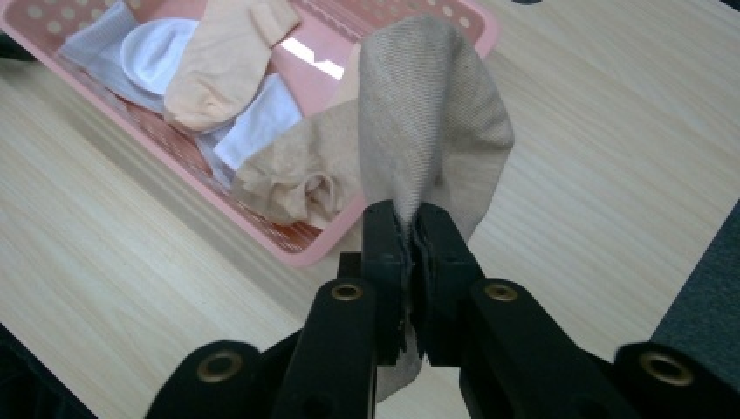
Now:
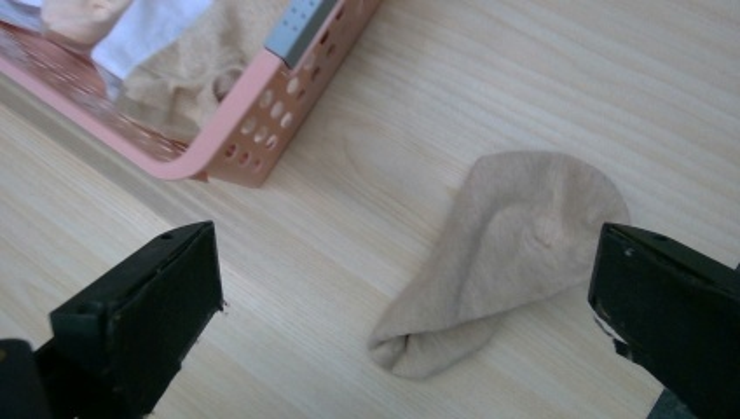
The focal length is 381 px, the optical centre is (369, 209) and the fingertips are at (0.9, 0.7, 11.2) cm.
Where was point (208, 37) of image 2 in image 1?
[300, 146]
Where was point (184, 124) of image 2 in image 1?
[277, 210]
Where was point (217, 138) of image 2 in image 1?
[331, 241]
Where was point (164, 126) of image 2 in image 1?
[266, 211]
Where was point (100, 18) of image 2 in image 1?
[217, 118]
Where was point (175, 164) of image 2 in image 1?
[299, 255]
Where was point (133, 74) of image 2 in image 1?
[243, 168]
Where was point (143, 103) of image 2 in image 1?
[253, 193]
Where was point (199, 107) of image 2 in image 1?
[289, 198]
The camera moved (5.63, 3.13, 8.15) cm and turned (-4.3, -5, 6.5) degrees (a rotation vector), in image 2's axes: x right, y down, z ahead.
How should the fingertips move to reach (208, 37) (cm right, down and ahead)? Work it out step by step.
In image 1: (300, 146)
Lens distortion: small
Corrected for the turn = (300, 146) rotated by (4.3, 5, -6.5) degrees = (325, 124)
Shift in x = 325 - 208 = 117 px
Pixels from centre = 325 - 369 = -44 px
Depth = (focal length * move right - pixels from centre * move ahead) / shift = (381 * 5.63 - (-44) * 8.15) / 117 = (2145.03 - (-358.6)) / 117 = 2503.63 / 117 = 21.4 cm
Right of the camera = (x - centre x) * depth / focal length = (208 - 369) * 21.4 / 381 = -9.0 cm
Down from the camera = (y - centre y) * depth / focal length = (37 - 209) * 21.4 / 381 = -9.7 cm
Offset = (right, down, depth) - fingertips = (-9.0, -9.7, 21.4) - (0.9, 0.7, 11.2) = (-9.9, -10.4, 10.2) cm
Between the fingers? no
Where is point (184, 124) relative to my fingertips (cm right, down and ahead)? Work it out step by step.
In image 1: (277, 210)
Lens distortion: small
Corrected for the turn = (277, 210) rotated by (4.3, 5, -6.5) degrees = (310, 190)
Shift in x = 310 - 184 = 126 px
Pixels from centre = 310 - 369 = -59 px
Depth = (focal length * move right - pixels from centre * move ahead) / shift = (381 * 5.63 - (-59) * 8.15) / 126 = (2145.03 - (-480.85)) / 126 = 2625.88 / 126 = 20.8 cm
Right of the camera = (x - centre x) * depth / focal length = (184 - 369) * 20.8 / 381 = -10.1 cm
Down from the camera = (y - centre y) * depth / focal length = (124 - 209) * 20.8 / 381 = -4.6 cm
Offset = (right, down, depth) - fingertips = (-10.1, -4.6, 20.8) - (0.9, 0.7, 11.2) = (-11.0, -5.3, 9.6) cm
Between the fingers? no
